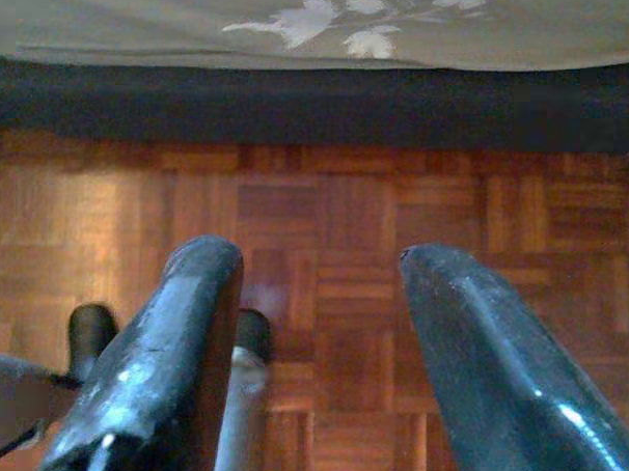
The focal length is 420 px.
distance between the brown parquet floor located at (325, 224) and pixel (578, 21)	17 inches
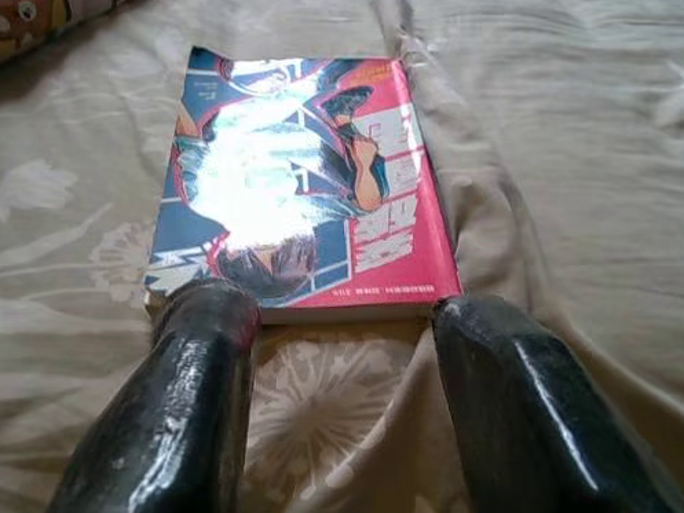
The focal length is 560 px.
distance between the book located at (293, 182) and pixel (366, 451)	5 inches
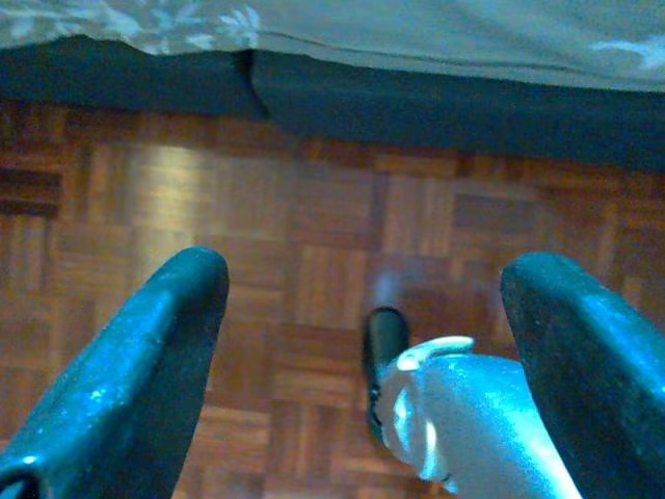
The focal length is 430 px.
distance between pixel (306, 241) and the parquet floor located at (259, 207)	4 inches
